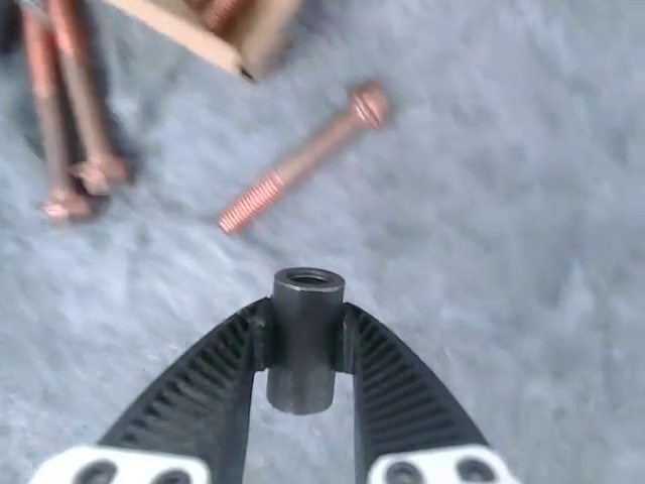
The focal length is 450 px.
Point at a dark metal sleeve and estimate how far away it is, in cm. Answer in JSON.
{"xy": [307, 294], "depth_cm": 11.0}
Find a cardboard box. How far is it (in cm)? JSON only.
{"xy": [258, 39], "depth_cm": 13.0}
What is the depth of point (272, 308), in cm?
11.7
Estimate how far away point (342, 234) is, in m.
0.174
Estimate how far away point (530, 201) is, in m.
0.171
